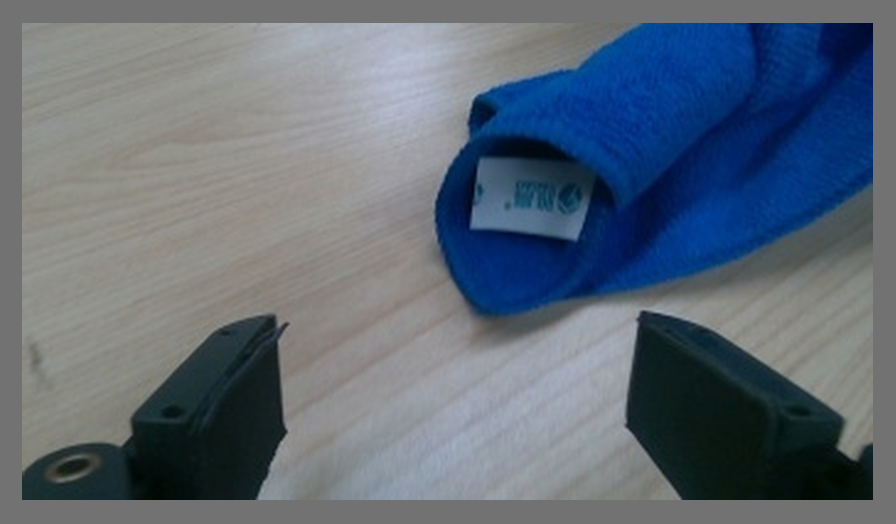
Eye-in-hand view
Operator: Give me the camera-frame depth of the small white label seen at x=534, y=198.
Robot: 146 millimeters
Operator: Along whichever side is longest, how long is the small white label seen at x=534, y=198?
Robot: 30 millimeters
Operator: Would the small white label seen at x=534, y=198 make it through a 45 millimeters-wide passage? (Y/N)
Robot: Y
